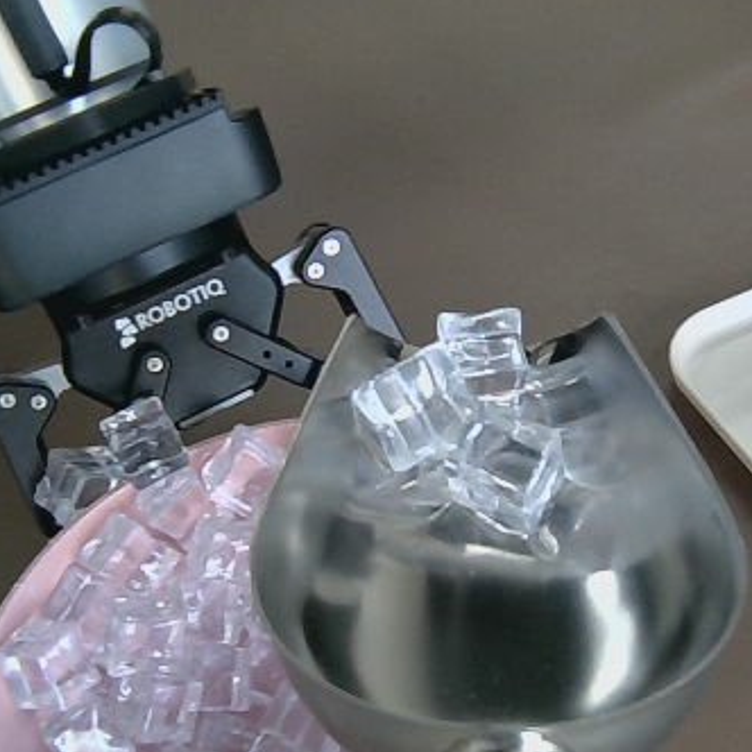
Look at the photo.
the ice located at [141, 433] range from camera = 351 millimetres
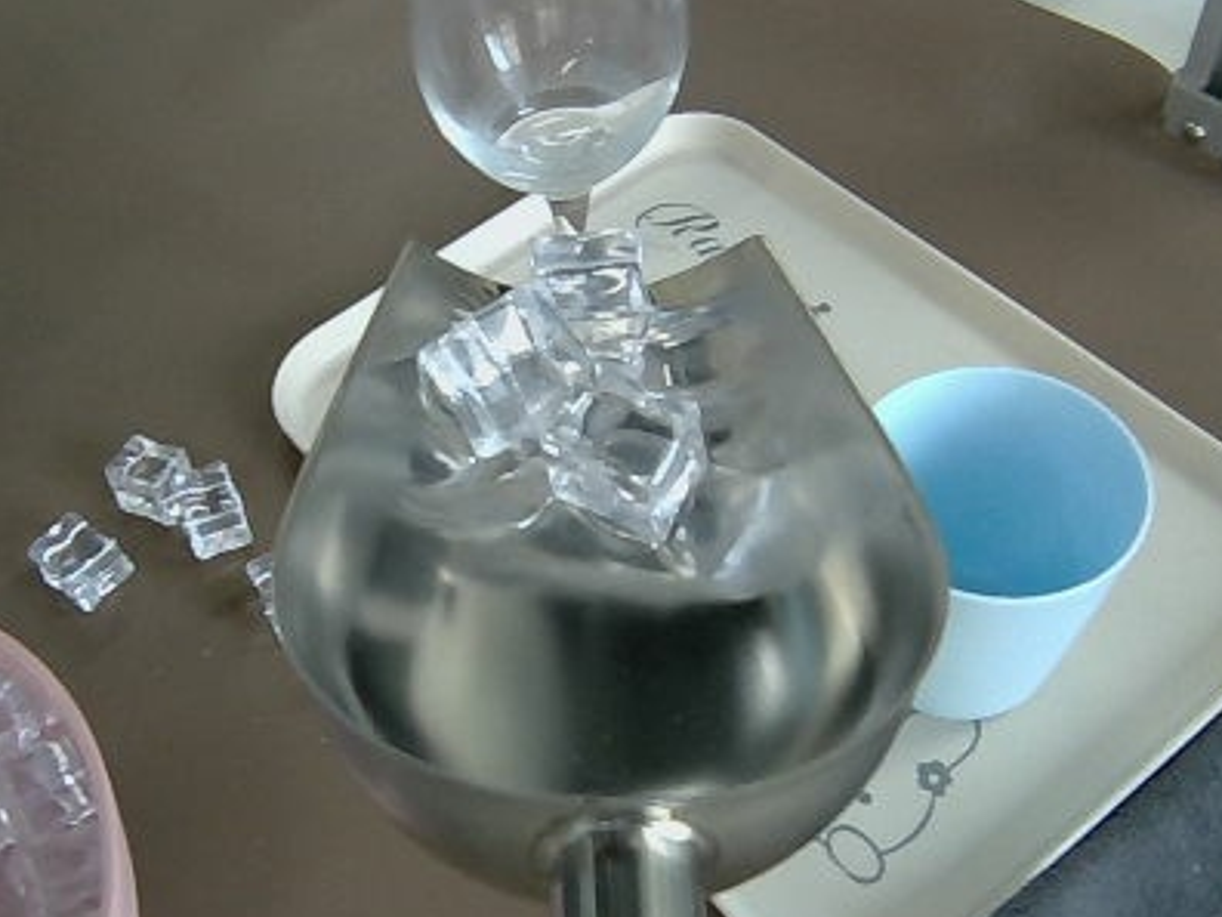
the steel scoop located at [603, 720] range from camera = 152 millimetres
